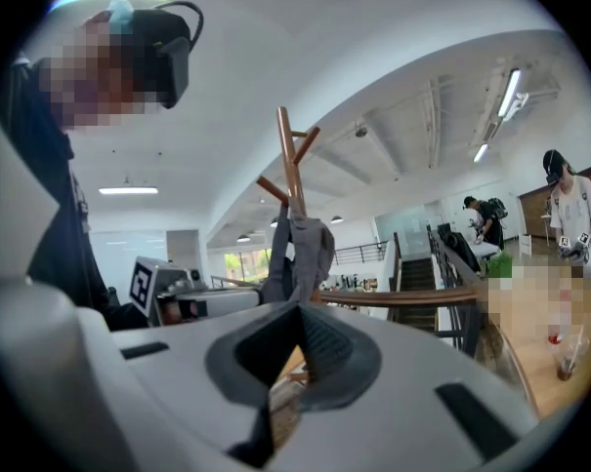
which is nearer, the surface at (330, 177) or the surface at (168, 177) The surface at (168, 177).
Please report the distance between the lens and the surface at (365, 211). 5.76 m.
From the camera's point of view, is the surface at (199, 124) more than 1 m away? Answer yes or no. Yes.
